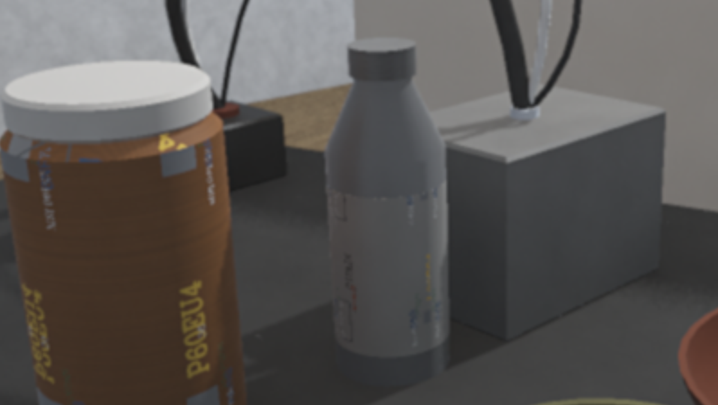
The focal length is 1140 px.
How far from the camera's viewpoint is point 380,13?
3.928ft

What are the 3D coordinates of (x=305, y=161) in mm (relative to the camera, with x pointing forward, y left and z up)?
(866, 40, 31)

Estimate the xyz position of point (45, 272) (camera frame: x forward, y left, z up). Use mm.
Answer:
(439, 117, -26)

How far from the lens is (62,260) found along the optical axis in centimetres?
43.3

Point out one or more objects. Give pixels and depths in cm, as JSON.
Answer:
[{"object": "jar", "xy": [125, 260], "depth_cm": 43.1}, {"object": "bottle", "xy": [387, 222], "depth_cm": 49.4}]

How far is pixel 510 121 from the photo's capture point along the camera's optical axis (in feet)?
1.925

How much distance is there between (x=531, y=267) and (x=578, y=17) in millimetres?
135

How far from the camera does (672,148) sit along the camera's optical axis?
1057 mm

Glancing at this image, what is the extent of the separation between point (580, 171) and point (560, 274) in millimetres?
53

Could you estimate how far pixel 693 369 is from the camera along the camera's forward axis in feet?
1.478

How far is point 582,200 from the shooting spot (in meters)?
0.570

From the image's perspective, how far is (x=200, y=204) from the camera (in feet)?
1.451

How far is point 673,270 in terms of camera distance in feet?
2.072

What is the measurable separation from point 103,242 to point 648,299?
0.991ft
